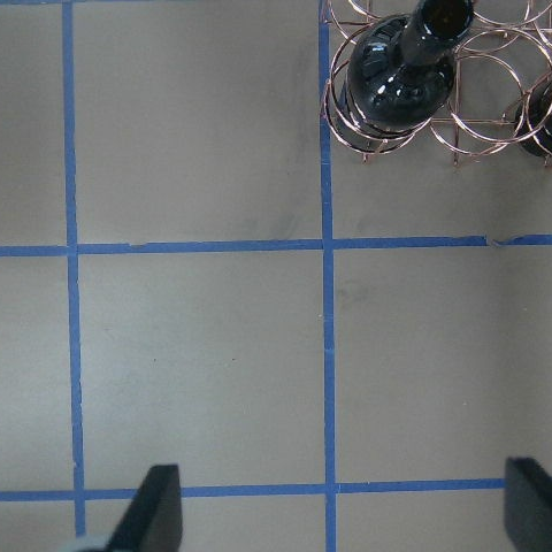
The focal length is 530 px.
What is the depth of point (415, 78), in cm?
32.6
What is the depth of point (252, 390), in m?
0.52
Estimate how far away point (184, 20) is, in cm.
50.2
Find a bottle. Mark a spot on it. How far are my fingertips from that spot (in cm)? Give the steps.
Where the fingertips would meet: at (339, 472), depth: about 16.0 cm
Bottle: at (400, 79), depth: about 32.7 cm
Forward = object depth - fingertip depth = 32.7 - 16.0 = 16.7 cm
Right of the fingertips: about 4.9 cm
Down from the fingertips: about -17.9 cm
Straight-line distance = sqrt(forward^2 + right^2 + down^2) = sqrt(16.7^2 + 4.9^2 + (-17.9)^2) = 25.0 cm
